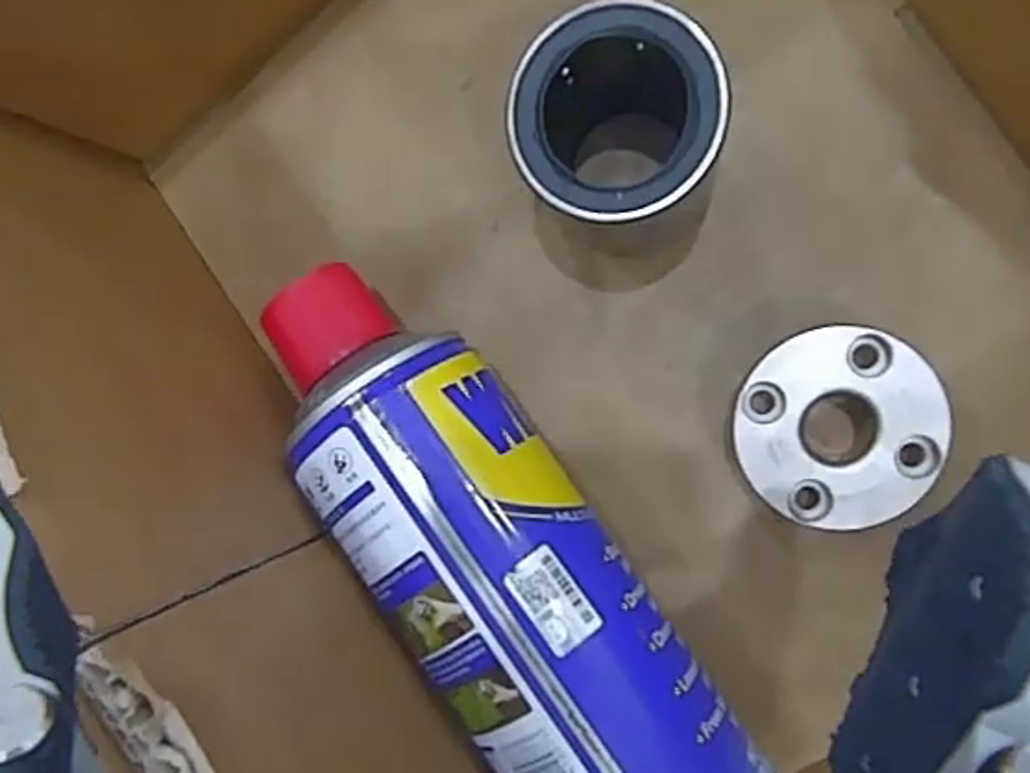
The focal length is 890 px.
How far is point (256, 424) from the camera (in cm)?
26.8
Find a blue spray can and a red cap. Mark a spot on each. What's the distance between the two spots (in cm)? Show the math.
Blue spray can: pixel (416, 461), depth ≈ 22.8 cm
Red cap: pixel (328, 311), depth ≈ 25.1 cm
Difference across the image ≈ 5.0 cm
Depth difference = 25.1 - 22.8 = 2.3 cm
Distance = sqrt(difference across the image^2 + depth difference^2) = sqrt(5.0^2 + 2.3^2) = 5.5 cm
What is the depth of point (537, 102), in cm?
20.7
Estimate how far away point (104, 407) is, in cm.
21.0
